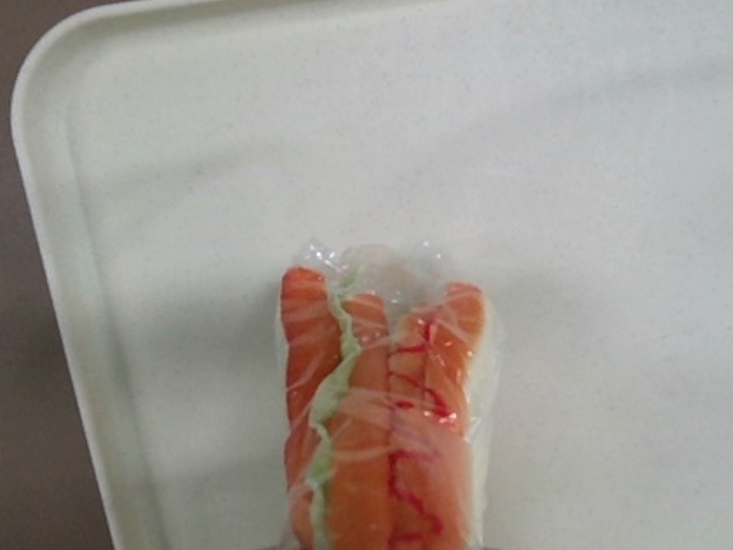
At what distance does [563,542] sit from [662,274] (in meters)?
0.098

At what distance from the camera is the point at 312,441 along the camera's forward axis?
0.126m

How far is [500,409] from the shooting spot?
0.220 meters

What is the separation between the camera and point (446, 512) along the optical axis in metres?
0.109

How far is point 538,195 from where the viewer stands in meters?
0.212

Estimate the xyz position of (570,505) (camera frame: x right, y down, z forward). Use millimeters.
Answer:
(70, 79, 222)

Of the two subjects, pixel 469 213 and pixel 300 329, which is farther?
pixel 469 213

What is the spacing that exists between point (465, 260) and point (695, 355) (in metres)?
0.084

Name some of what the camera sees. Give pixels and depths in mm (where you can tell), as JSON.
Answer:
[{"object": "tray", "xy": [709, 225]}, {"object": "sandwich", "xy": [387, 434], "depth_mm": 120}]

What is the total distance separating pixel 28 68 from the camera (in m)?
0.210

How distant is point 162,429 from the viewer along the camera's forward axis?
226mm

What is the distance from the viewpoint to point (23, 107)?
0.210 metres

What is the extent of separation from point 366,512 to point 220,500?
0.135 meters

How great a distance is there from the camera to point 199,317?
22.1cm

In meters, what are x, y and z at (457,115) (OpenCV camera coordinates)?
(0.028, -0.049, 0.211)

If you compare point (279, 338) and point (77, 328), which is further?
point (77, 328)

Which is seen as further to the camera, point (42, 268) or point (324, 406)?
point (42, 268)

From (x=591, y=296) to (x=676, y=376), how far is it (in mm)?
41
